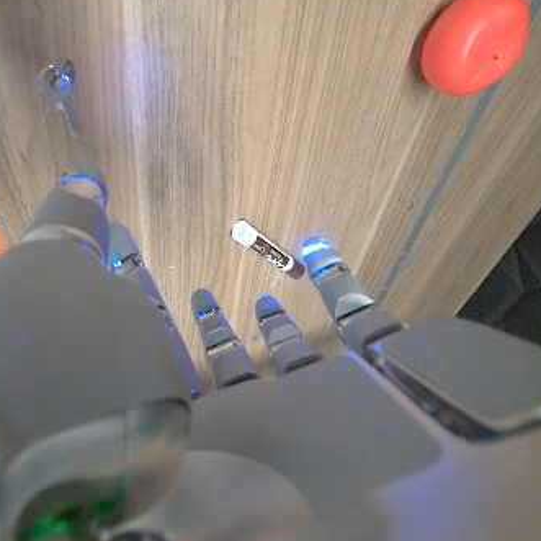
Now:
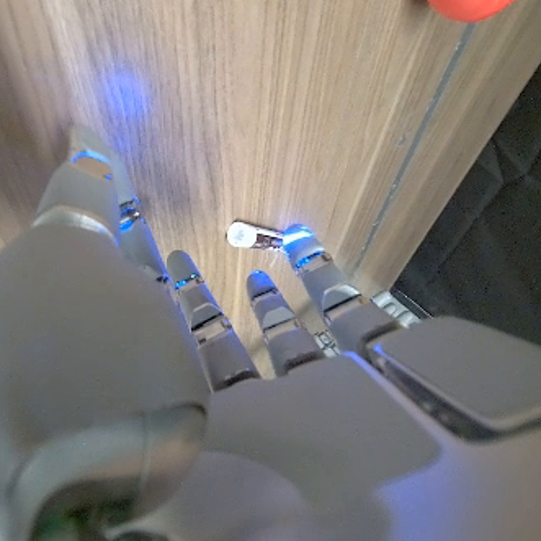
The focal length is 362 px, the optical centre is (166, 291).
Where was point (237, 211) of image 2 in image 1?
[244, 210]
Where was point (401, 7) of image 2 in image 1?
[403, 76]
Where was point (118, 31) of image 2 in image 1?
[167, 22]
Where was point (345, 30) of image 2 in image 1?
[351, 80]
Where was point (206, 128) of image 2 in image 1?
[224, 121]
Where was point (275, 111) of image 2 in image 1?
[285, 130]
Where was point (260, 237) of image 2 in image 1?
[260, 241]
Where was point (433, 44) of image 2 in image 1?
[438, 122]
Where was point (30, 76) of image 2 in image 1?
[100, 33]
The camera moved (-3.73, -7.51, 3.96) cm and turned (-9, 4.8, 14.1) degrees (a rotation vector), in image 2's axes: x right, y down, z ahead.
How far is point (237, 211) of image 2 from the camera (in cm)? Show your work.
Same point in image 1: (244, 210)
Lens distortion: small, but non-square pixels can throw off triangulation
Depth by eye ≈ 29.1 cm
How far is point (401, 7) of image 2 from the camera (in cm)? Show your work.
Same point in image 1: (403, 76)
Lens distortion: small, but non-square pixels can throw off triangulation
Depth by eye ≈ 24.9 cm
